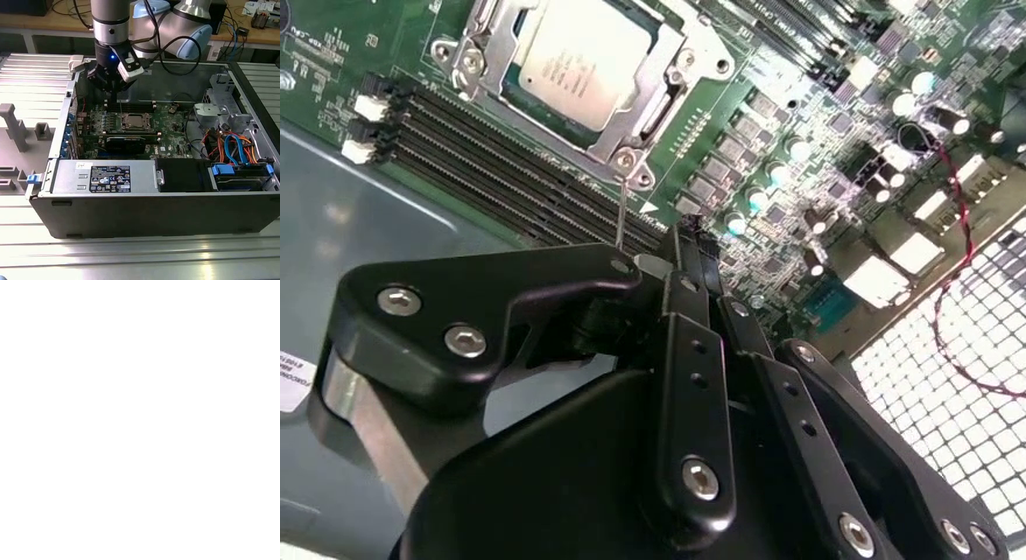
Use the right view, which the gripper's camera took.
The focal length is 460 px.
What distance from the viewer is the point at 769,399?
8.8 cm

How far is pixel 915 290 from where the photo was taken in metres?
0.19

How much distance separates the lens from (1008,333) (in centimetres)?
15.1

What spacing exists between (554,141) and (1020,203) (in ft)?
0.60

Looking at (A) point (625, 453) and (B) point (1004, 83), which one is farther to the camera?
(B) point (1004, 83)

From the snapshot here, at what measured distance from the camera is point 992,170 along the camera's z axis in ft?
0.59

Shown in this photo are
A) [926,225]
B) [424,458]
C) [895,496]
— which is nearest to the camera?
[424,458]

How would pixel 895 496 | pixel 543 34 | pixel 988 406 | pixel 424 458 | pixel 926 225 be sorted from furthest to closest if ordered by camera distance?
pixel 926 225 > pixel 543 34 > pixel 988 406 > pixel 895 496 > pixel 424 458

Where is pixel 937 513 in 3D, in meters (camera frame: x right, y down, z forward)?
(0.050, 0.041, 0.080)

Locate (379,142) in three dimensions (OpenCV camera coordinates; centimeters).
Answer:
(-11.1, -5.5, 18.7)

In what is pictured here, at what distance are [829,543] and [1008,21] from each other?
0.20 m

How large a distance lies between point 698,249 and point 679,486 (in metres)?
0.10

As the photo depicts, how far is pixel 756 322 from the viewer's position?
123mm

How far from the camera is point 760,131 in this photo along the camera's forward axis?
0.620 ft

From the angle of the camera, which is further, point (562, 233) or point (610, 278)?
point (562, 233)

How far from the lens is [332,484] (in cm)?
11.3

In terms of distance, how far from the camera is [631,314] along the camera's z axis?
0.11m

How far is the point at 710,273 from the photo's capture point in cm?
13.9

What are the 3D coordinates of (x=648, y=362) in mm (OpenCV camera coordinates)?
(-1, 17, 94)

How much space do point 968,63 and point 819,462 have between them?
177mm

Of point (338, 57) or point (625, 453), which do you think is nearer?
point (625, 453)

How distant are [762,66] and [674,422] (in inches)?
6.10

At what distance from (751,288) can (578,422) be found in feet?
0.56
